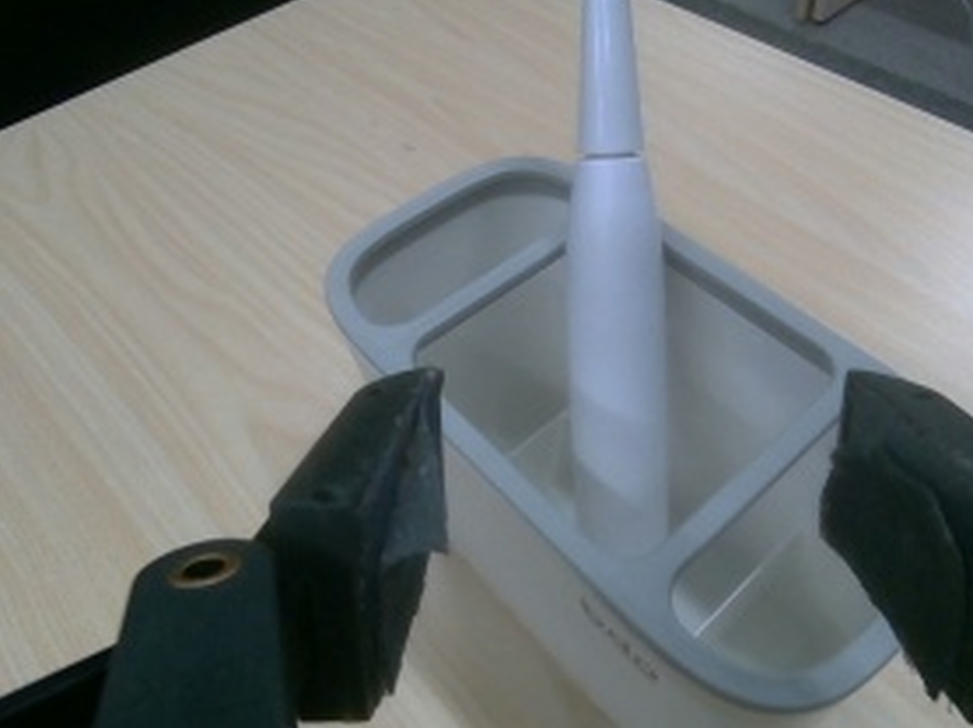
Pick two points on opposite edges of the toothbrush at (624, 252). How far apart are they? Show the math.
Actual size ≈ 2.2 cm
Opposite edges: (568, 252), (663, 252)
Size in the image = 663 - 568 = 95 px
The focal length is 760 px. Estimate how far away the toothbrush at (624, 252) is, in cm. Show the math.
Distance from the camera = focal length · actual size / size in the image = 760 · 2.2 / 95 = 17.6 cm
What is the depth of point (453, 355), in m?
0.18
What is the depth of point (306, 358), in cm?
31.3
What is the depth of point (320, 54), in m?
0.46
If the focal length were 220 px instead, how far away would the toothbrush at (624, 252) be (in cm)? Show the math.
Distance from the camera = focal length · actual size / size in the image = 220 · 2.2 / 95 = 5.1 cm
